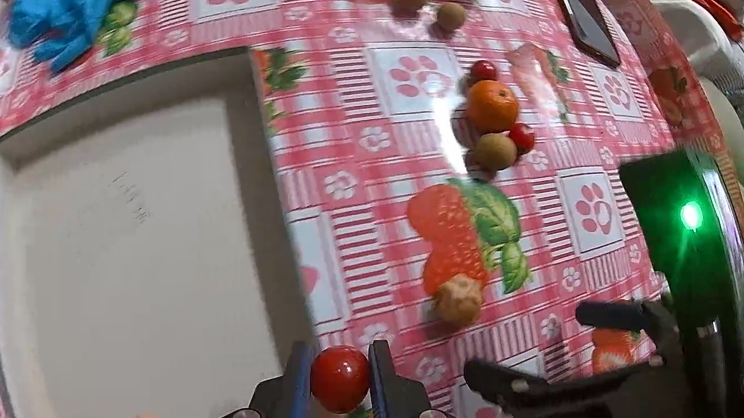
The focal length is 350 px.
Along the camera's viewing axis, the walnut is 19.2 cm out.
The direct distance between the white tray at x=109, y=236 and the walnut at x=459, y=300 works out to 21.7 cm.
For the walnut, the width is 2.9 cm.
